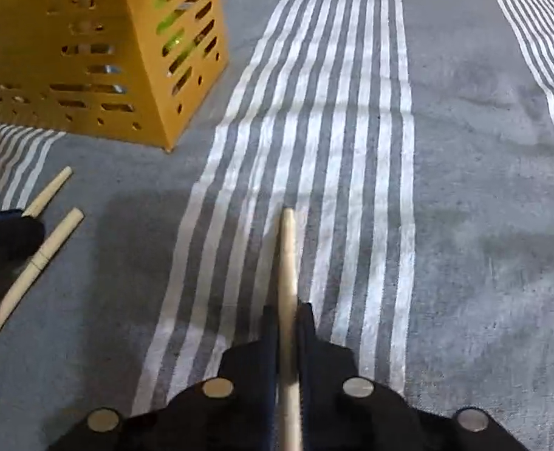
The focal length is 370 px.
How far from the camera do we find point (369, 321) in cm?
11.7

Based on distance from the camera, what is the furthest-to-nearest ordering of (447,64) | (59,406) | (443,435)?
(447,64)
(59,406)
(443,435)

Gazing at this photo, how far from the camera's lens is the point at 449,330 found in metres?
0.113

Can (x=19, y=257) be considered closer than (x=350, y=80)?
Yes

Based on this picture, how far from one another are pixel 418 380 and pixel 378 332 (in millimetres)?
21

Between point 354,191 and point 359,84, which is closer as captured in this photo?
point 354,191

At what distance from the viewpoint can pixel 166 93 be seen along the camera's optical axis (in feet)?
0.478

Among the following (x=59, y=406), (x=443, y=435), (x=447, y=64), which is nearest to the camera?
(x=443, y=435)

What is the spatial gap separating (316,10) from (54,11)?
0.173 m

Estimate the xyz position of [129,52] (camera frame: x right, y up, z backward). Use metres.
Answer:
(-0.055, 0.064, -0.121)

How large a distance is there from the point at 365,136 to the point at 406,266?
6.3 cm

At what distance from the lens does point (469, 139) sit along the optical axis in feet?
0.511

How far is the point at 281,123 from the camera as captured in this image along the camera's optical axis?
16.5 cm

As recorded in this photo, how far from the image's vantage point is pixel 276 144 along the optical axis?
15.8cm

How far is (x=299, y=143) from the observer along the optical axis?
15.8 cm

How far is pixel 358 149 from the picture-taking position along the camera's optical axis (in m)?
0.155

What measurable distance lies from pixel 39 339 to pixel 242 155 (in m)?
0.112

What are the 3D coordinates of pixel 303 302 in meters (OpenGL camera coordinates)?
(0.009, -0.025, -0.119)

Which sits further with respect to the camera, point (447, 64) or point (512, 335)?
point (447, 64)

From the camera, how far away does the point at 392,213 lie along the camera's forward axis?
0.137m

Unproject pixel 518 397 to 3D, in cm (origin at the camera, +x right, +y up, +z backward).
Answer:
(8.2, -5.9, -9.8)

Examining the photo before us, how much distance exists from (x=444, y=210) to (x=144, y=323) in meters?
0.119

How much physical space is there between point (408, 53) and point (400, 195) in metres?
0.107
